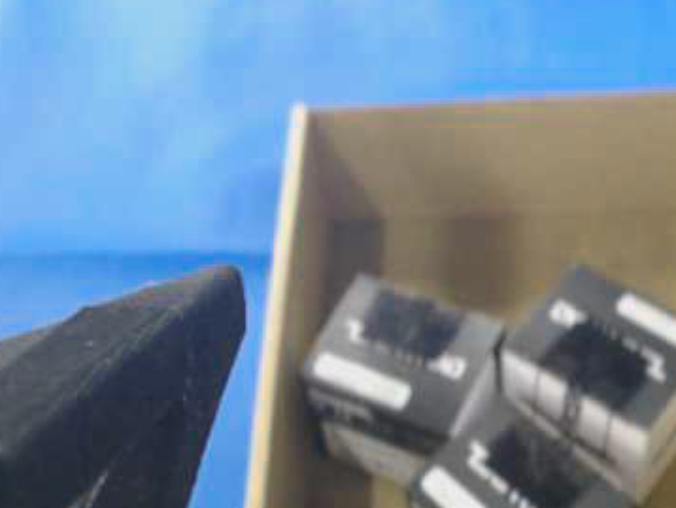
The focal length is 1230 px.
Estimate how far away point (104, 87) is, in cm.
59.3
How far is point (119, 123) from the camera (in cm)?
57.7
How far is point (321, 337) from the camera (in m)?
0.428
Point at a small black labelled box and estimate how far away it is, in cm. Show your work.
Position in the image: (399, 367)
Endpoints: (366, 469), (429, 301)
Span in pixels = √((429 - 366)² + (469 - 301)²) = 179 px
Real span ≈ 6.7 cm
Distance = focal length × real span / span in pixels = 1230 × 6.7 / 179 = 46.0 cm
